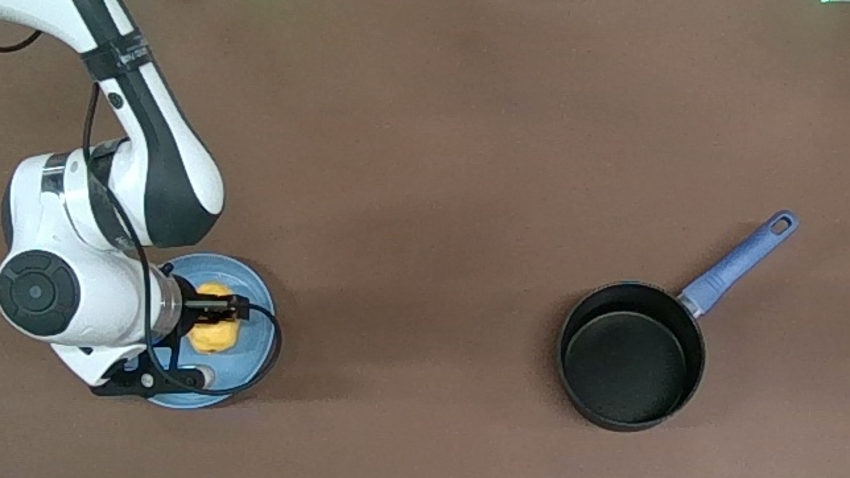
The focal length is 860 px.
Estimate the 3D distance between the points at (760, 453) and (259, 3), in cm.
92.6
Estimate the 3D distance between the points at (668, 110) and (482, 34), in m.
0.283
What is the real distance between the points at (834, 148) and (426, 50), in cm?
58.1
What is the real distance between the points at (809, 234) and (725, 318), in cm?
16.5
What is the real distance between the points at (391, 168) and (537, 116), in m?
0.213
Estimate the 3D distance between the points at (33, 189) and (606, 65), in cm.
74.8
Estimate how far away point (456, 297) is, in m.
1.102
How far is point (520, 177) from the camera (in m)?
1.152
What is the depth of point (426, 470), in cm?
103.1
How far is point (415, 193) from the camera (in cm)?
114.7
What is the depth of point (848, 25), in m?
1.227
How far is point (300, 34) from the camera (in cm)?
122.7
